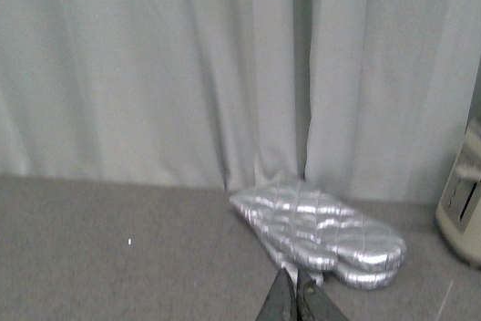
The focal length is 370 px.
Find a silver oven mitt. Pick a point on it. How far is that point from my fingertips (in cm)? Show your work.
Where the fingertips would meet: at (288, 275), depth ≈ 10.2 cm
Silver oven mitt: at (308, 229), depth ≈ 55.0 cm
Ahead = object depth − fingertip depth = 55.0 − 10.2 = 44.8 cm
Right of the fingertips ≈ 7.5 cm
Down from the fingertips ≈ 1.1 cm
Straight-line distance = √(ahead² + right² + down²) = √(44.8² + 7.5² + 1.1²) = 45.4 cm
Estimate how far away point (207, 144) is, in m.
0.665
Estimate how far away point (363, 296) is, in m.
0.489
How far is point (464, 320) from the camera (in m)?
0.457
